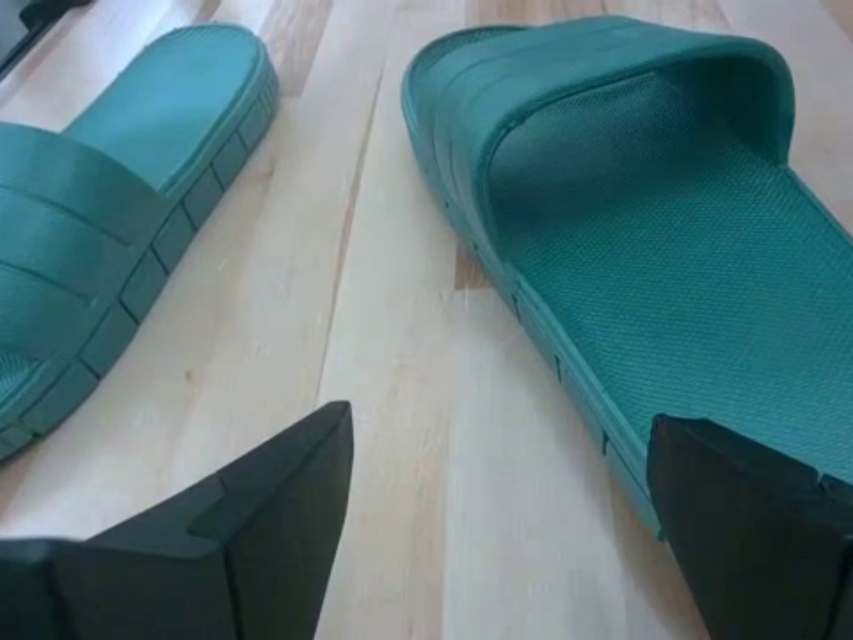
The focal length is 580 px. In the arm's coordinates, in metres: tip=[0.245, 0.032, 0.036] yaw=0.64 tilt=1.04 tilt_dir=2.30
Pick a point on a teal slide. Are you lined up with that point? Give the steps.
Teal slide: at (36, 223)
Spot straight below the gripper: (515, 524)
Offset right in the image ≈ -0.149 m
Offset up in the image ≈ 0.090 m
Image right, in the arm's axes = (cos(yaw), sin(yaw)) = (cos(0.64), sin(0.64)) = (0.802, 0.597)
Image up, in the arm's axes = (-sin(yaw), cos(yaw)) = (-0.597, 0.802)
Move = offset right * image right + offset up * image up = -0.149 * (0.802, 0.597) + 0.090 * (-0.597, 0.802) = (-0.173, -0.017) m
New position = tip + move = (0.245, 0.032) + (-0.173, -0.017) = (0.072, 0.015) m
Length of the move = sqrt((-0.173)^2 + (-0.017)^2) = 0.174 m
Lined up (within 0.02 m)? 0.174 >= 0.02, so no
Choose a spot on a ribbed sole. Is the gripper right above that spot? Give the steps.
Ribbed sole: at (107, 344)
Spot straight below the gripper: (515, 524)
Offset right in the image ≈ -0.142 m
Offset up in the image ≈ 0.069 m
Image right, in the arm's axes = (cos(yaw), sin(yaw)) = (cos(0.64), sin(0.64)) = (0.802, 0.597)
Image up, in the arm's axes = (-sin(yaw), cos(yaw)) = (-0.597, 0.802)
Move = offset right * image right + offset up * image up = -0.142 * (0.802, 0.597) + 0.069 * (-0.597, 0.802) = (-0.155, -0.029) m
New position = tip + move = (0.245, 0.032) + (-0.155, -0.029) = (0.090, 0.003) m
Length of the move = sqrt((-0.155)^2 + (-0.029)^2) = 0.158 m
Lined up (within 0.02 m)? 0.158 >= 0.02, so no
